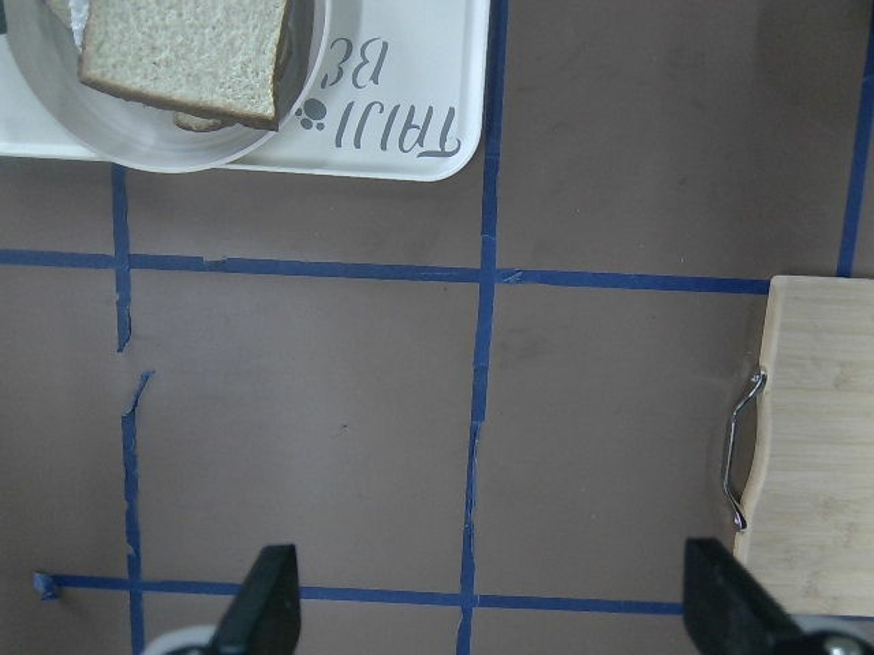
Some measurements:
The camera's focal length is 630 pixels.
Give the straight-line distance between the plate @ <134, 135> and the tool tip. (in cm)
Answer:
37.4 centimeters
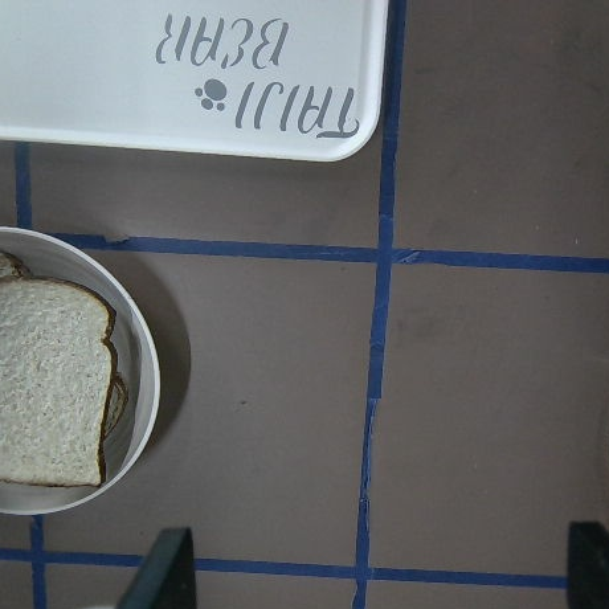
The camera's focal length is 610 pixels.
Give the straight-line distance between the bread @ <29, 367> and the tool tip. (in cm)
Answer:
31.3 centimeters
